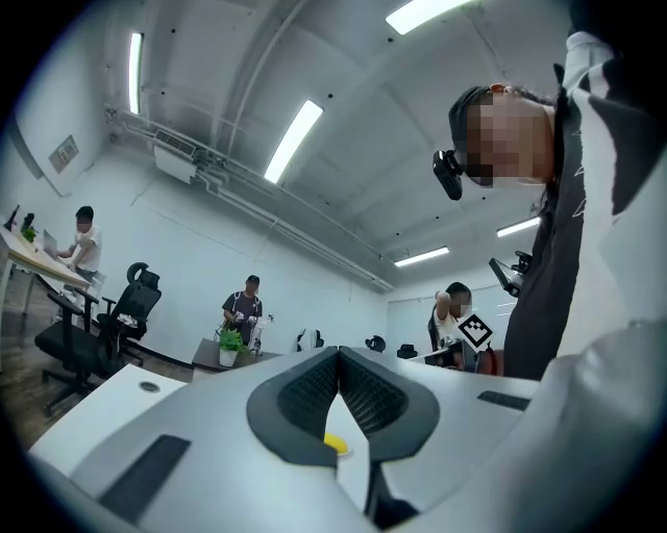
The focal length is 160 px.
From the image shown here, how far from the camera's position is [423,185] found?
2682 mm

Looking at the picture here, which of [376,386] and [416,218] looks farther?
[416,218]

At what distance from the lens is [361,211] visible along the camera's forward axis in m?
3.621

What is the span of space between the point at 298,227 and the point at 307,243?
57.6 cm

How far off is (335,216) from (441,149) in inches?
103.84

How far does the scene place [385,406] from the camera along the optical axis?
0.213ft

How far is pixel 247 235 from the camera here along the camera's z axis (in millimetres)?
2928

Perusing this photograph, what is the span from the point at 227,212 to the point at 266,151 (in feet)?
4.676

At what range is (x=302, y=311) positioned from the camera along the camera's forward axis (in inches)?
128.21

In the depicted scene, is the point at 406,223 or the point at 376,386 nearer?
the point at 376,386

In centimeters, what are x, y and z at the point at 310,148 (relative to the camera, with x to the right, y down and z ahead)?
(-43.3, -203.7, 227.2)

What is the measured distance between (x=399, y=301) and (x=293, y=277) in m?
3.157

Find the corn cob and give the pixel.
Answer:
(335,441)

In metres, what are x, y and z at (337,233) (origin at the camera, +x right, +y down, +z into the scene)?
(0.039, -0.904, 4.032)

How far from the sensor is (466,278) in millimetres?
3203

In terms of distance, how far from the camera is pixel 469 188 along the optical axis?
238.7 centimetres

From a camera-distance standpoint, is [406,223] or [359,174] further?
[406,223]

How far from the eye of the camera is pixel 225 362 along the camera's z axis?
27.91 inches
